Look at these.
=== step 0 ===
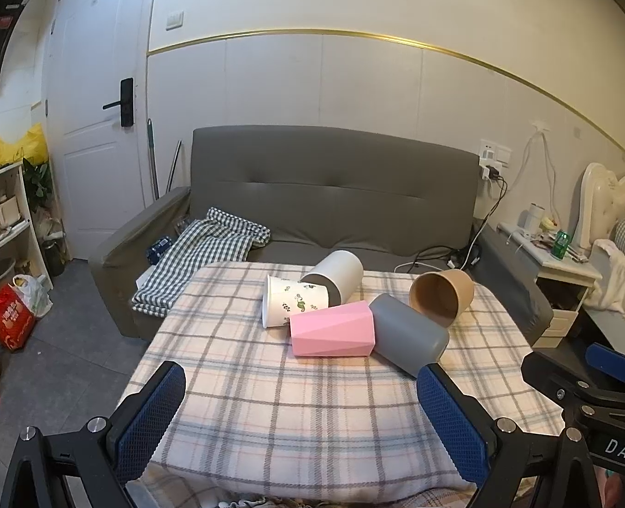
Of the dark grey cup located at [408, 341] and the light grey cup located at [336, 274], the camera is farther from the light grey cup.
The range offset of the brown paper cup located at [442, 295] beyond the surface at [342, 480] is 26 cm.
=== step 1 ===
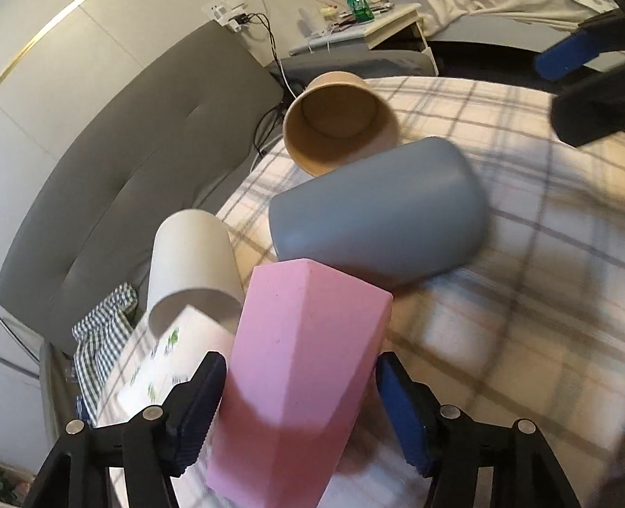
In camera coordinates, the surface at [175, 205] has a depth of 76 cm.
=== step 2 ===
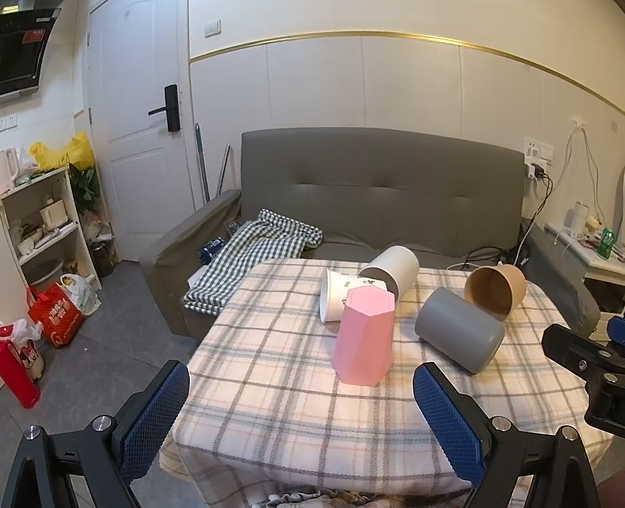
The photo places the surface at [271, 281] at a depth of 48 cm.
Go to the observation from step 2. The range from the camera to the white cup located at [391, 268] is 38 cm.
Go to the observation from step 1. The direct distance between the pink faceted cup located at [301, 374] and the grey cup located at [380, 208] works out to 8 cm.
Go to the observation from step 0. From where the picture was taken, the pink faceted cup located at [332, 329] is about 31 cm away.
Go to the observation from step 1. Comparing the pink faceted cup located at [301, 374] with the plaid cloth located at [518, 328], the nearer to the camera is the pink faceted cup.
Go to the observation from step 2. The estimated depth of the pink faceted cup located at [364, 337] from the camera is 25 cm.
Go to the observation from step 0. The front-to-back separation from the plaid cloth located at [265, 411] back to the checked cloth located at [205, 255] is 59 cm.
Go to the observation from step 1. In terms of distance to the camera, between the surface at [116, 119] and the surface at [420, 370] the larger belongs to the surface at [116, 119].
